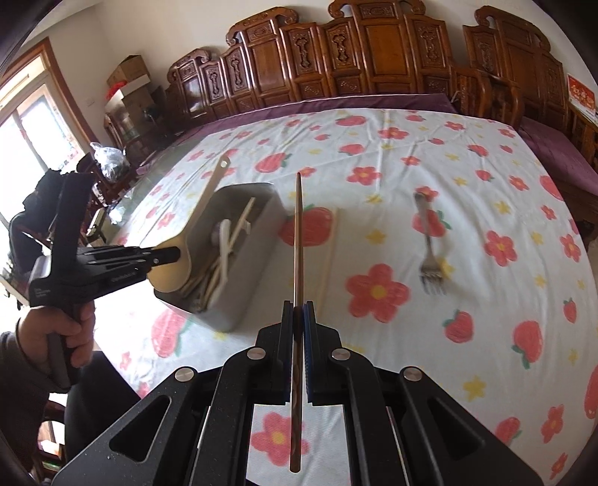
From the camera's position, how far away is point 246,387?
0.062 meters

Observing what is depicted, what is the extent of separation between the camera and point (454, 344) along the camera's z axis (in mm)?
172

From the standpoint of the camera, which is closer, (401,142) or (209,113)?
(401,142)

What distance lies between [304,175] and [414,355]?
0.339 m

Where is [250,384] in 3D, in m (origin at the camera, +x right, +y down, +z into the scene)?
(-0.015, 0.044, 0.066)

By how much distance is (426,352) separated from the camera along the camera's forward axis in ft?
0.584

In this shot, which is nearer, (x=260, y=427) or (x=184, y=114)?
(x=260, y=427)

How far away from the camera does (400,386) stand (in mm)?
62

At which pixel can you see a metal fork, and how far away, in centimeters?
(429, 250), 24.2 centimeters

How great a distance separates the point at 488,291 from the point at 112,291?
0.362m

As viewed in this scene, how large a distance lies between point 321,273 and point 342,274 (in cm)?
2.5

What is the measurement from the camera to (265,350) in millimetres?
83

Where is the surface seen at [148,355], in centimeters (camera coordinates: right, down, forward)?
(-21.3, 14.8, 25.6)

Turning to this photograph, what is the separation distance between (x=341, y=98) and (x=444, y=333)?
118.1 cm

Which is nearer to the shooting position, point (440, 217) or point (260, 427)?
point (260, 427)

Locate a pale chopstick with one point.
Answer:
(329, 254)

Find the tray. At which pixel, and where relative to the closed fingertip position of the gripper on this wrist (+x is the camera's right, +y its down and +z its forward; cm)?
(246, 295), offset (-6.1, 1.3, 13.2)

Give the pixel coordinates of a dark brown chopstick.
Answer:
[298, 232]

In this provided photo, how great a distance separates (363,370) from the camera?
0.069 meters

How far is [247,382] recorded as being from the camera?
0.210 feet

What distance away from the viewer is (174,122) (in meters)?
1.589
